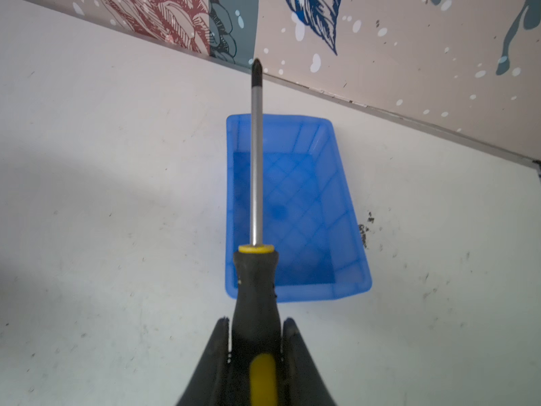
Given point <132, 54> and point <11, 170>, return the one farther from the camera.
A) point <132, 54>
B) point <11, 170>
Answer:
A
Given point <301, 105> and point <289, 169>, return the one farther from the camera.
A) point <289, 169>
B) point <301, 105>
Answer:
B
Given point <510, 250> and point <327, 66>, return the one farther from the camera.
A) point <510, 250>
B) point <327, 66>
Answer:
B
How far does point <201, 41> lie from the point of view of this shot?
A) 27 centimetres
B) 17 centimetres
C) 42 centimetres
Answer:
C
